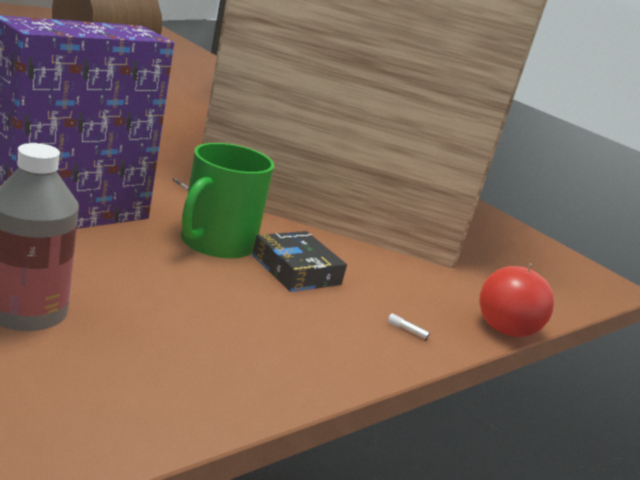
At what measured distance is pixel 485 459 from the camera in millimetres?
1565

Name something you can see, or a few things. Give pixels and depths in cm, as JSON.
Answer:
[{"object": "battery", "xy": [408, 327], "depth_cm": 74.0}, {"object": "box", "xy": [299, 260], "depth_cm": 77.6}]

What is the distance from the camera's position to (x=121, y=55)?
72.6cm

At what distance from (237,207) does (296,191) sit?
158 millimetres

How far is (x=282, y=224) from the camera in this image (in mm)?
920

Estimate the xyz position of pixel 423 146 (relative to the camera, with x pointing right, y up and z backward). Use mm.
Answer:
(123, 111, -867)

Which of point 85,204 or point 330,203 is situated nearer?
point 85,204

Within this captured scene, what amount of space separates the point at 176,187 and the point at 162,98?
7.36 inches

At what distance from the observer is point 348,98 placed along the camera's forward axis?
0.865 m

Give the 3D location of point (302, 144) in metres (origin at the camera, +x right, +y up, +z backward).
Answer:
(-0.022, 0.118, -0.897)

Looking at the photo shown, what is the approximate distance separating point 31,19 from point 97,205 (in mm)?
198

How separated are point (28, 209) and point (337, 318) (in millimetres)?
318

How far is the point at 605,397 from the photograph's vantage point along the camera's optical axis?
1.913 metres

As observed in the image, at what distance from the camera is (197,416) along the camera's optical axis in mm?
556

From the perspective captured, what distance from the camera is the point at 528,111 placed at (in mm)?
5295

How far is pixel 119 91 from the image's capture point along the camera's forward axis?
74.3cm

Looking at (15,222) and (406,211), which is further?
(406,211)

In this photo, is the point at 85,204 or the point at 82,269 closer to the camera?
the point at 82,269
